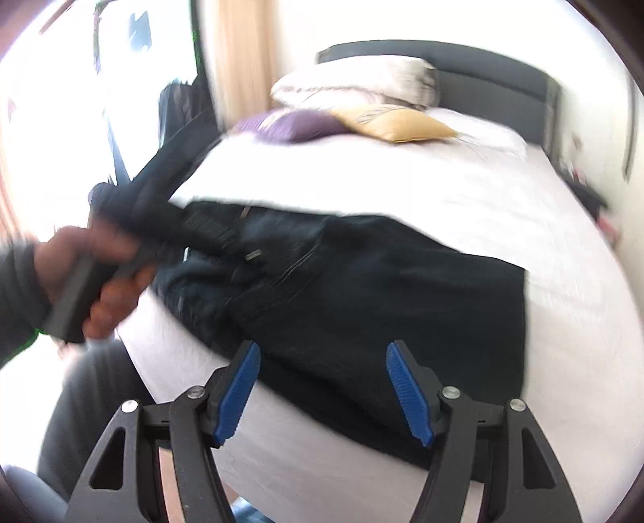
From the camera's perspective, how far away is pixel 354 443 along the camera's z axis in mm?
157

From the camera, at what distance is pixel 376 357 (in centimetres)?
19.8

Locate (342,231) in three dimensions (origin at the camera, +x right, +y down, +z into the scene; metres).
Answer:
(0.025, -0.064, 0.328)

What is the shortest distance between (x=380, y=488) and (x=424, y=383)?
0.402 ft

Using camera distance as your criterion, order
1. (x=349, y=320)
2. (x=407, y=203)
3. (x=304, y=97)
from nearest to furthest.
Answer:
(x=349, y=320) < (x=407, y=203) < (x=304, y=97)

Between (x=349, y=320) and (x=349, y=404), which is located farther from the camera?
(x=349, y=320)

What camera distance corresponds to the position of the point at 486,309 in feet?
0.712

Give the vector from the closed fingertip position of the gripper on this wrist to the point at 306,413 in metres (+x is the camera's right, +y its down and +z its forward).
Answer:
(-0.015, 0.071, 0.049)

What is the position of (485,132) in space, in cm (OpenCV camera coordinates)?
(95.9, -87.0, 103.4)

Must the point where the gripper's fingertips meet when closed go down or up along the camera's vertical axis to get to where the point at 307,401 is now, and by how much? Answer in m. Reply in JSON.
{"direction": "down", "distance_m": 0.063}

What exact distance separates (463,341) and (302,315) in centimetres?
15.7

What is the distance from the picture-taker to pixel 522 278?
0.784ft

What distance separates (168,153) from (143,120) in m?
2.303

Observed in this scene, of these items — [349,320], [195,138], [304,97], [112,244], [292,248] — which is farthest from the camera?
[304,97]

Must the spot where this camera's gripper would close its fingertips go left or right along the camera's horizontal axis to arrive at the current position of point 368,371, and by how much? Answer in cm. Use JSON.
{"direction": "right", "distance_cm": 3.6}

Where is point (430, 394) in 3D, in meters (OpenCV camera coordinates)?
(0.037, 0.039, 0.073)

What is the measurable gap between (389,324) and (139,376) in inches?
11.44

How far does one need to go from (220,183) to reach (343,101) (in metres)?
1.164

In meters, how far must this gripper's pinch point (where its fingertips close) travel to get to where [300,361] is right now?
0.082

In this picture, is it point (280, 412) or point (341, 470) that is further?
point (280, 412)

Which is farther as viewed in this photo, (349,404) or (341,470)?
(349,404)

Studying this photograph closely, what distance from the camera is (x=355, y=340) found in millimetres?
212

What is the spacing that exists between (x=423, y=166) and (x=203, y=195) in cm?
60.7

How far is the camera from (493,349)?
0.188 metres

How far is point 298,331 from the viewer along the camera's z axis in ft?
0.734

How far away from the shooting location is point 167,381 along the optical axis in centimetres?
20.8

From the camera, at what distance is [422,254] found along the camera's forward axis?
0.280 m
